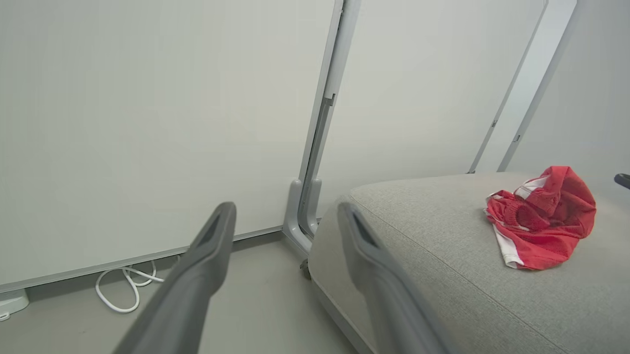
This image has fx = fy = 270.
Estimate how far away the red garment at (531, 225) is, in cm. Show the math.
Actual size ≈ 15.9 cm
Opposite edges: (498, 242), (592, 197)
Size in pixels = √((592 − 498)² + (242 − 197)²) = 104 px
Depth = focal length × actual size / size in pixels = 270 × 15.9 / 104 = 41.3 cm
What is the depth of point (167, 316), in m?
0.063
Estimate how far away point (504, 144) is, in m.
1.271
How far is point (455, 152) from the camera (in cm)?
126.2
